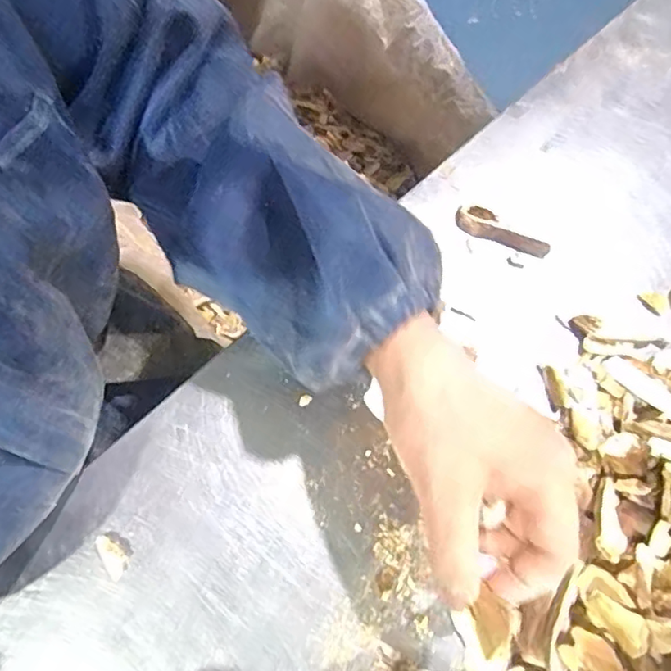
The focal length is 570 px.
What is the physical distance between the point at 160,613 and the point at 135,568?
0.026 metres

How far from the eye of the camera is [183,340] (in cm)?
42.1

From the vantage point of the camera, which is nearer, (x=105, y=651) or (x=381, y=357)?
(x=381, y=357)

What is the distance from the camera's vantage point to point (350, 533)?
31.3cm

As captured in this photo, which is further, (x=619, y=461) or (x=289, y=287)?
(x=619, y=461)

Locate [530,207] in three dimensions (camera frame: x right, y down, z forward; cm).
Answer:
(13.5, -8.8, 39.8)

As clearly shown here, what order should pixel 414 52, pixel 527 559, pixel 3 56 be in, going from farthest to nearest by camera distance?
pixel 414 52, pixel 527 559, pixel 3 56

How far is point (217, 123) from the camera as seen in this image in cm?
26.8

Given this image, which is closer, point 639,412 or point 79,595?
point 79,595

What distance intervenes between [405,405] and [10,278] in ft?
0.531

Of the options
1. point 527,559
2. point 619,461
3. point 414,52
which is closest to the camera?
point 527,559

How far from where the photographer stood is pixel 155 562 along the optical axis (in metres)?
0.298

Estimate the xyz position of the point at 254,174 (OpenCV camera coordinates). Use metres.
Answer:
(-0.036, -0.071, 0.250)

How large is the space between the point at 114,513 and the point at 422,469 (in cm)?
17.5

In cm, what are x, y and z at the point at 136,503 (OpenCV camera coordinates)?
(-11.0, 9.2, 30.7)

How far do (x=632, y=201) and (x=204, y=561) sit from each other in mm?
365

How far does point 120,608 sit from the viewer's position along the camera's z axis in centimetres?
28.7

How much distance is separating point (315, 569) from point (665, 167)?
1.205 feet

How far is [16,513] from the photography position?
0.809 ft

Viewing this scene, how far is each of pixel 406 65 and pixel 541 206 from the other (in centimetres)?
32.3

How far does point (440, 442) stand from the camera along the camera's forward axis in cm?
23.3

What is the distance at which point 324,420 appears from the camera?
0.333m

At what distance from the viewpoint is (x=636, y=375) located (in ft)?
1.157
